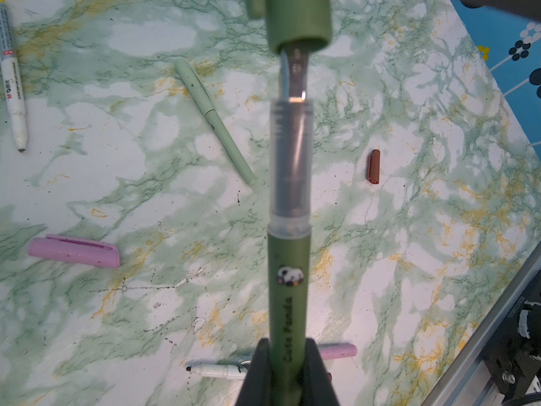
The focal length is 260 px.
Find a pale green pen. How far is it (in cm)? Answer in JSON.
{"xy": [193, 84], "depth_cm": 25.5}
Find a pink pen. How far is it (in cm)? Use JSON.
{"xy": [57, 248], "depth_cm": 19.0}
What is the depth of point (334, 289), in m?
0.274
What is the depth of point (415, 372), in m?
0.286
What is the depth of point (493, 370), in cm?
32.1
